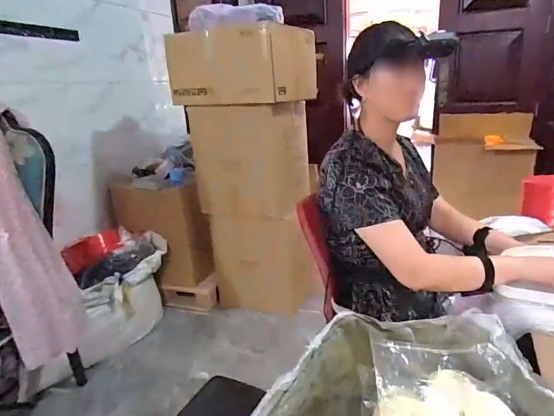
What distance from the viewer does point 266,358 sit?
1588mm

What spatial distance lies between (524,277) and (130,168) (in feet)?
5.85

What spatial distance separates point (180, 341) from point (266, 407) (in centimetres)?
147.6

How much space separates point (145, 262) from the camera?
1.80m

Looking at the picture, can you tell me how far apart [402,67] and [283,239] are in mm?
1117

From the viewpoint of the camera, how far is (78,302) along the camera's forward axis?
59.51 inches

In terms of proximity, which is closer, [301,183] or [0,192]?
[0,192]

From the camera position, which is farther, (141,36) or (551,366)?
(141,36)

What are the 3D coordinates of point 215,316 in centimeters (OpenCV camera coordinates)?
(-30.6, 54.6, 197.2)

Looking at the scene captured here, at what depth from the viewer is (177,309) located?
194.4cm

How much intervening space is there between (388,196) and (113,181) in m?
1.54

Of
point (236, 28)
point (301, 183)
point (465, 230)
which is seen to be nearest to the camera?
point (465, 230)

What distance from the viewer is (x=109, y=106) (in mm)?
2248

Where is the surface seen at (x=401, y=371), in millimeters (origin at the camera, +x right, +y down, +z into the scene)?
(212, 278, 641)

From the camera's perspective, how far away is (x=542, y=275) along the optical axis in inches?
28.68

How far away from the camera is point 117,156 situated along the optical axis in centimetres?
193.9

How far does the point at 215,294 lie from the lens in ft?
6.54

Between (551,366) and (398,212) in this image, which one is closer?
(551,366)

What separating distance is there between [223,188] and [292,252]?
17.23 inches

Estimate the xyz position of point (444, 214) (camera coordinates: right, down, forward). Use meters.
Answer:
(0.471, 0.018, 1.047)

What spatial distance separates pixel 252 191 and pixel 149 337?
820 millimetres

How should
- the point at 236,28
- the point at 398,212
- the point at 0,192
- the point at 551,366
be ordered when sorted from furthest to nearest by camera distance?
the point at 236,28 → the point at 0,192 → the point at 398,212 → the point at 551,366

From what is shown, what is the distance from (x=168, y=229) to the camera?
195.9 cm
